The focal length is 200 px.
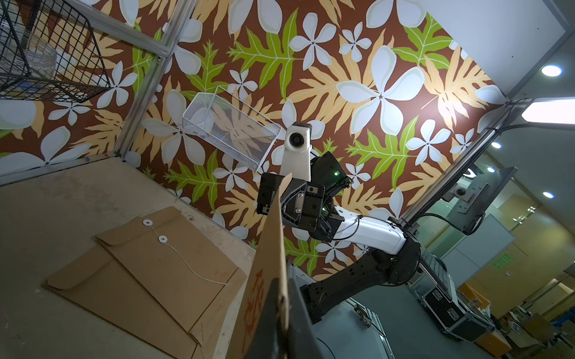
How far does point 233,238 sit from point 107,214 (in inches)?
15.13

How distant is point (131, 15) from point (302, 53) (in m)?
0.465

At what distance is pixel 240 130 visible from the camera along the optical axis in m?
0.730

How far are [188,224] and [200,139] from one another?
0.290 meters

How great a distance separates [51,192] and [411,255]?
0.860m

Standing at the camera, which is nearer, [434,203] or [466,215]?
[466,215]

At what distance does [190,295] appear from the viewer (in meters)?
0.501

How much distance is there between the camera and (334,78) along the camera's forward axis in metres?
0.663

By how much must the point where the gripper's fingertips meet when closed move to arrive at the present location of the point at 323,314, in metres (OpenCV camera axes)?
(0.102, 0.297, 0.446)

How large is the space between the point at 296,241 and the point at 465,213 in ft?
1.965

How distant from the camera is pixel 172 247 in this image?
0.571 meters

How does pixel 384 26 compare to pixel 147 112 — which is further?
pixel 147 112

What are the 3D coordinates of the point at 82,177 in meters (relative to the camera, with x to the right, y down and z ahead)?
(-0.572, 0.004, 0.567)

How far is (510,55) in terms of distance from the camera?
624 mm

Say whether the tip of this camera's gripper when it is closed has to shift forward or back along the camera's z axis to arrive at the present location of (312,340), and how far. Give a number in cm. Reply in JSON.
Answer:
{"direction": "back", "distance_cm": 3.4}

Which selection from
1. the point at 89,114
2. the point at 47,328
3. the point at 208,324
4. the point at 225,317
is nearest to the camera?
the point at 47,328

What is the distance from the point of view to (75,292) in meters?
0.374

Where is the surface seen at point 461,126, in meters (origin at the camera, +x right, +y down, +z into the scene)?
(0.602, -0.159, 0.689)

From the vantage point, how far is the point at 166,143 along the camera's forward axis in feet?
2.523

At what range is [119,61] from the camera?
560 millimetres

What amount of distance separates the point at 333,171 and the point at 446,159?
60.3 centimetres

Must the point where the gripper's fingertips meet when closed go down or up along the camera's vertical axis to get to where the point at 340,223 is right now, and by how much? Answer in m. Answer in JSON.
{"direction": "down", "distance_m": 0.040}

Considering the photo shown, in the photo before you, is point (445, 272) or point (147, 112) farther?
point (445, 272)

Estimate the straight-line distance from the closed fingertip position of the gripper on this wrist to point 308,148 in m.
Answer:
0.225

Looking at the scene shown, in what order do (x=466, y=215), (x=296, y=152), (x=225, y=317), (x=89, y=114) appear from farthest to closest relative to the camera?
(x=466, y=215), (x=89, y=114), (x=225, y=317), (x=296, y=152)

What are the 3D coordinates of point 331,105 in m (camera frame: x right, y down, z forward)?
(0.157, -0.226, 0.686)

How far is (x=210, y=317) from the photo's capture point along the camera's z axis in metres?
0.490
